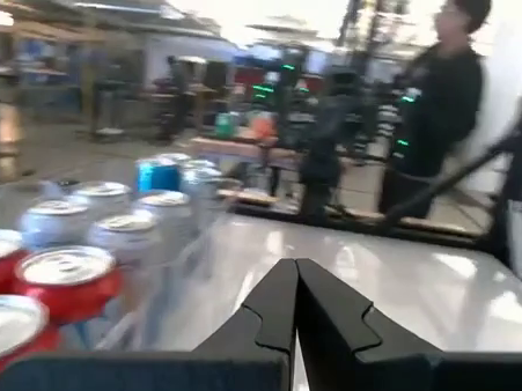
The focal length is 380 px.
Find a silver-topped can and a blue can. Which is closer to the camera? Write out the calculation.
Silver-topped can: at (56, 221), depth ≈ 31.4 cm
Blue can: at (159, 169), depth ≈ 49.6 cm
Depths: 31.4 < 49.6
Closer: silver-topped can
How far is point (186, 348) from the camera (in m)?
0.360
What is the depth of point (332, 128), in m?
0.581
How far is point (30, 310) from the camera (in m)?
0.191
